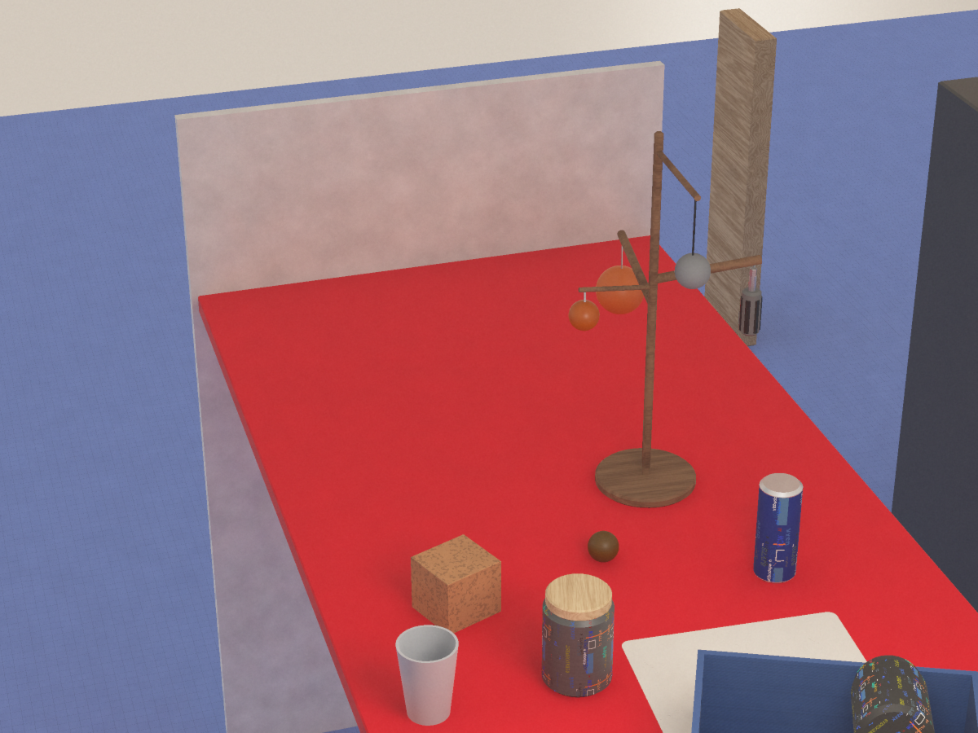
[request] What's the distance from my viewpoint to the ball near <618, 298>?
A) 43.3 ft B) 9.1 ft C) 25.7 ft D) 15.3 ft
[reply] B
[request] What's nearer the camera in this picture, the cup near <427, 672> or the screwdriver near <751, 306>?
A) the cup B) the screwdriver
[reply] A
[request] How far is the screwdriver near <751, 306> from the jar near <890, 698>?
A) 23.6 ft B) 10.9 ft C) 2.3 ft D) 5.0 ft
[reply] C
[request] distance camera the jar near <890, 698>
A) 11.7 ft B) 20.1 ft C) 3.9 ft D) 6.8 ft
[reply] D
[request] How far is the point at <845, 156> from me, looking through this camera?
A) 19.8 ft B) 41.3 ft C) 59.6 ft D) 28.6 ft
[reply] A
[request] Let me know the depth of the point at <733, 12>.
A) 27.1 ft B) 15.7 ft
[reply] B
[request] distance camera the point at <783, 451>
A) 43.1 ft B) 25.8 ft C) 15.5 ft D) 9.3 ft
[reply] D
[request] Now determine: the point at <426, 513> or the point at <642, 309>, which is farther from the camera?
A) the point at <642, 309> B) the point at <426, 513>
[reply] A
